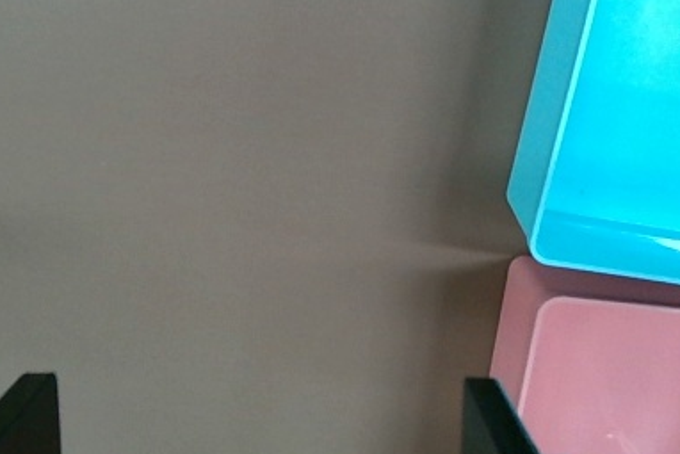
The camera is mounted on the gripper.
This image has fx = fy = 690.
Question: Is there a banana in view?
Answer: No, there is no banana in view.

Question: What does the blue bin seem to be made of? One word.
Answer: Plastic

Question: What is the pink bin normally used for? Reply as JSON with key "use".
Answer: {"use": "holding or storing items"}

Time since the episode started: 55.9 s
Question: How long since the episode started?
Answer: 55.9 s

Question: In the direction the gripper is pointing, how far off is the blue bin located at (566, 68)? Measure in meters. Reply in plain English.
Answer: Estimated 0.289 metres.

